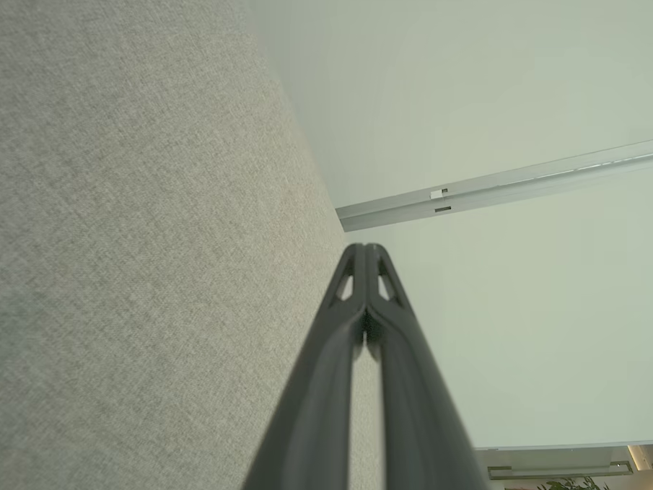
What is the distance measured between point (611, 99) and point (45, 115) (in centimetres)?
75.9

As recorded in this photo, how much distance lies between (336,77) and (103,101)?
0.538 metres

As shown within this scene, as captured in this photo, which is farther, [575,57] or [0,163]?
[575,57]

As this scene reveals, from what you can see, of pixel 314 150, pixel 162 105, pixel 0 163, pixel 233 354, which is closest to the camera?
pixel 0 163

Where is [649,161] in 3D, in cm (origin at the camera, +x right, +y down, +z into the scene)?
(61.7, -16.0, 61.1)

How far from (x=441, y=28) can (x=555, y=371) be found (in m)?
0.974

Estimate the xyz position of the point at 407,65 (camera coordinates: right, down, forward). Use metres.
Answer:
(0.141, -0.314, 0.593)

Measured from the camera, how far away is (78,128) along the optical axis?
0.499 ft

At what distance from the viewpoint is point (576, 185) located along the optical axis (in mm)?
672

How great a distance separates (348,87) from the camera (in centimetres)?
63.6

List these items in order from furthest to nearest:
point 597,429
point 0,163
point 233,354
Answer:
point 597,429
point 233,354
point 0,163

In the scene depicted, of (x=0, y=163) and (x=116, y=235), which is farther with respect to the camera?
(x=116, y=235)

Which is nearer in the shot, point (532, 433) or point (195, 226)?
point (195, 226)

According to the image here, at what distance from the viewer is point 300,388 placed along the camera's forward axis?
6.2cm

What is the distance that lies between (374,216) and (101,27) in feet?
2.205

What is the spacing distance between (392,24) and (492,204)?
41.1cm

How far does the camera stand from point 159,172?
18.9cm

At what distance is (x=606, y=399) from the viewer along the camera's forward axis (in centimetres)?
100.4

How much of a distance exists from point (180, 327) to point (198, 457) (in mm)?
67

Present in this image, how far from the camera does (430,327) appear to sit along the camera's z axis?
96.4 cm

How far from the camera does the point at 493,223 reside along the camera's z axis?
0.755m

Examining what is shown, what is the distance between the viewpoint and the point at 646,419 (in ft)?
3.327

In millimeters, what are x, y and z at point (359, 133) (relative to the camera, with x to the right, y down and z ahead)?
(66, -222, 685)
